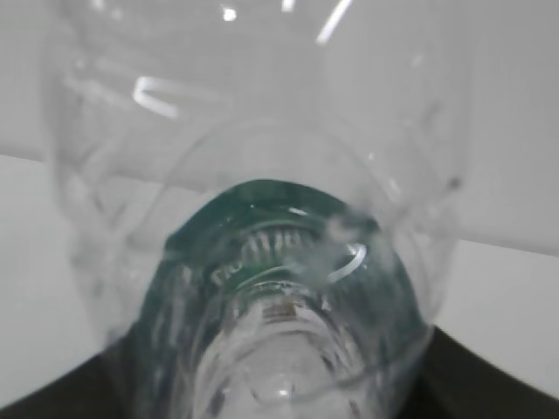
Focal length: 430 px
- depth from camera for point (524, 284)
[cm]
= 48
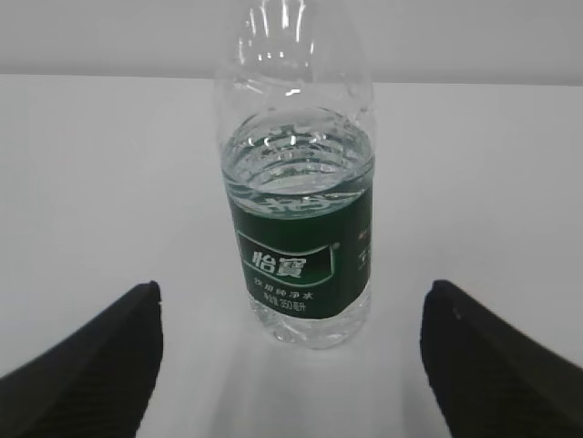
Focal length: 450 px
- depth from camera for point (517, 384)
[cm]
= 7
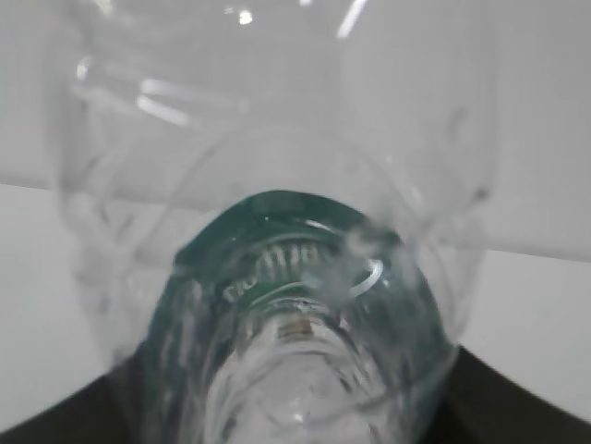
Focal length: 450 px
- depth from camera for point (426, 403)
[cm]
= 8
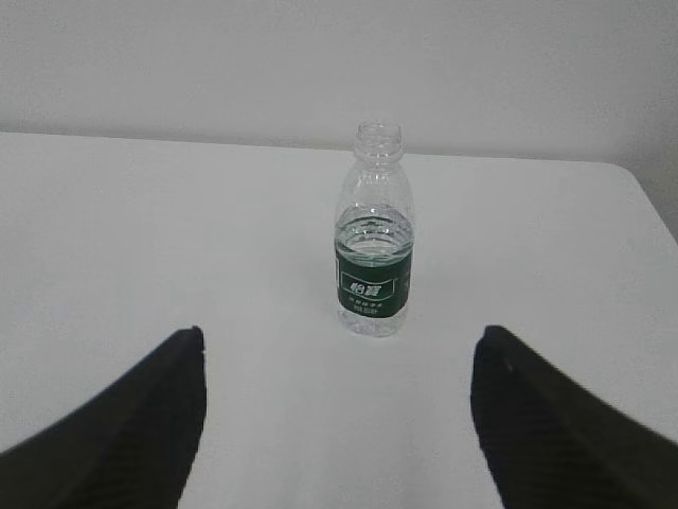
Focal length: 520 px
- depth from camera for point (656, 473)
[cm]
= 6
